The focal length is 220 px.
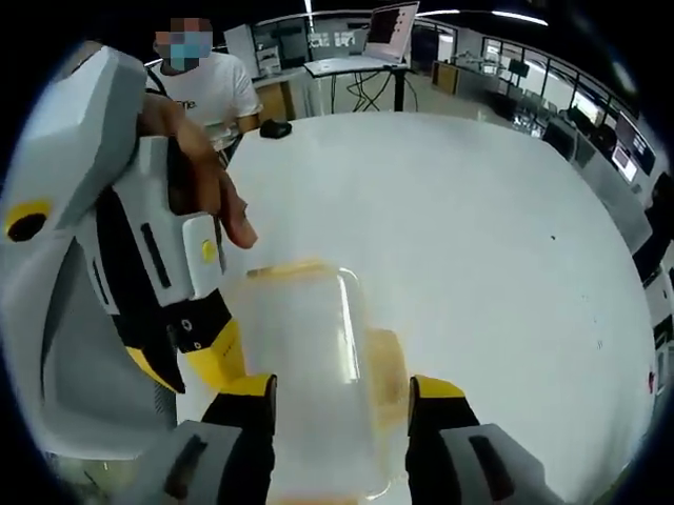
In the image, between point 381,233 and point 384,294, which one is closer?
point 384,294

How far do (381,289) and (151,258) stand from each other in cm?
20.6

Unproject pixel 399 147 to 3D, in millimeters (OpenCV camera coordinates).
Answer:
(122, -242, 383)

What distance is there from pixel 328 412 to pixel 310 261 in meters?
0.164

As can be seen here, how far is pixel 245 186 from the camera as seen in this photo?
0.349 metres

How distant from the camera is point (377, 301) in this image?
0.734ft

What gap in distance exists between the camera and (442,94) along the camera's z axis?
3.045 m

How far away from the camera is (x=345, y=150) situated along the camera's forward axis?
1.257 ft

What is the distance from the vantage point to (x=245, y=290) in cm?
24.1

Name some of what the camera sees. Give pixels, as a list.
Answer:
- laptop (391,26)

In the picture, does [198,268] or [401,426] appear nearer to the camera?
[198,268]

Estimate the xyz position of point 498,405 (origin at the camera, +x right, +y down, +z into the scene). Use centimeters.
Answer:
(16.4, 13.9, 15.0)

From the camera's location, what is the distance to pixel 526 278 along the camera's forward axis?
219mm

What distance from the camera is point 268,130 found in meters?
0.444

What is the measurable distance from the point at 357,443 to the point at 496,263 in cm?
26.1

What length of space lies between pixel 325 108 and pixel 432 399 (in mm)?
2057

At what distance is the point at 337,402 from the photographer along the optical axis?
17.5 cm

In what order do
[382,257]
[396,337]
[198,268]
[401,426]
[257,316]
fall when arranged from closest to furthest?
[198,268]
[401,426]
[396,337]
[257,316]
[382,257]
